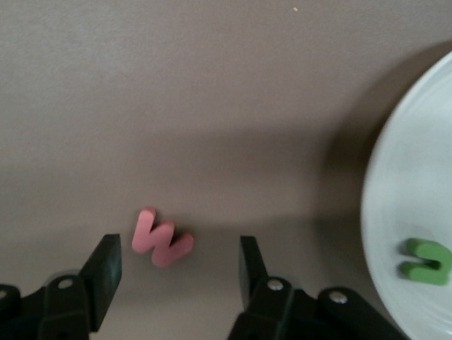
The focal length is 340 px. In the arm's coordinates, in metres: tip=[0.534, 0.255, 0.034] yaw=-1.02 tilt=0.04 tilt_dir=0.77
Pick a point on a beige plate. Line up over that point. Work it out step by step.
Beige plate: pixel (413, 182)
Where the gripper would land: (185, 225)
Offset right in the picture ~ 0.130 m
Offset up in the picture ~ 0.026 m
Picture right, in the arm's axes = (cos(yaw), sin(yaw)) = (cos(-1.02), sin(-1.02)) = (0.523, -0.852)
Picture up, in the arm's axes = (-sin(yaw), cos(yaw)) = (0.852, 0.523)
Move = offset right * picture right + offset up * picture up = 0.130 * (0.523, -0.852) + 0.026 * (0.852, 0.523) = (0.090, -0.097) m
Target = tip + move = (0.534, 0.255) + (0.090, -0.097) = (0.624, 0.158) m
Length of the move = sqrt(0.090**2 + (-0.097)**2) = 0.132 m
Lined up already (within 0.02 m)? 0.132 >= 0.02, so no
